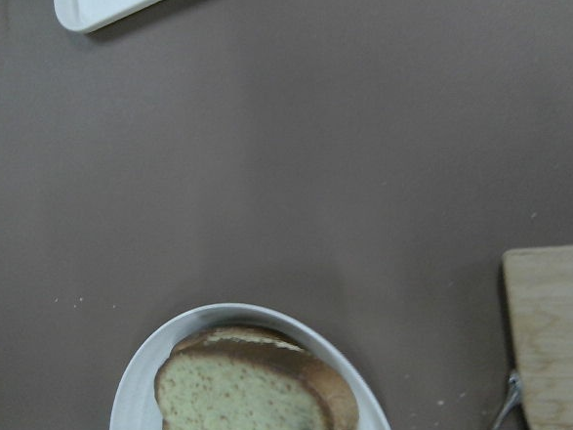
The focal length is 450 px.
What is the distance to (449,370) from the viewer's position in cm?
25.4

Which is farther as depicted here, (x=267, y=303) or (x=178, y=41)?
(x=178, y=41)

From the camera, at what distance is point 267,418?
0.237 m

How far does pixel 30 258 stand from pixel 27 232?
2.4 centimetres

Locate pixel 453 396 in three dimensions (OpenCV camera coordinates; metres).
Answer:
(0.093, 0.101, 0.252)

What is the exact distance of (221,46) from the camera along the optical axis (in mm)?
329

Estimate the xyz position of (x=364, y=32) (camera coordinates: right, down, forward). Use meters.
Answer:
(0.049, -0.115, 0.286)

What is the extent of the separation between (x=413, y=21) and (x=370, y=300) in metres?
0.172

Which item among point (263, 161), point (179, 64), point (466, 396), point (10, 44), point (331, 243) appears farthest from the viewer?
point (10, 44)

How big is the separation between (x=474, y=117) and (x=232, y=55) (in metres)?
0.171

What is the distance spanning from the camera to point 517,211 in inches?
9.69

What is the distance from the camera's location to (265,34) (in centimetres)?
31.5

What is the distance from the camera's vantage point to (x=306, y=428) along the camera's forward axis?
8.90 inches

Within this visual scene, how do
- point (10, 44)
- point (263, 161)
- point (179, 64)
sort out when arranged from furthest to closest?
point (10, 44)
point (179, 64)
point (263, 161)

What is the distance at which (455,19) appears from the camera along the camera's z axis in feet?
0.869

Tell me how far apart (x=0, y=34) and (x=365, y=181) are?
1.273 feet

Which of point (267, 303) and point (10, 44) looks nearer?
point (267, 303)

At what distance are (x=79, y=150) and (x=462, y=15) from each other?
0.306 metres

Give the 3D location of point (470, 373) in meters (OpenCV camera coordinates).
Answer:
(0.102, 0.088, 0.250)

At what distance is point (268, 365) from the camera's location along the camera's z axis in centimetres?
23.4

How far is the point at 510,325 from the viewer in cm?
24.3

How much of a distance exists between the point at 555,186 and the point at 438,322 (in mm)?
97

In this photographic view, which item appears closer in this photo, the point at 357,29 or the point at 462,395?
the point at 462,395
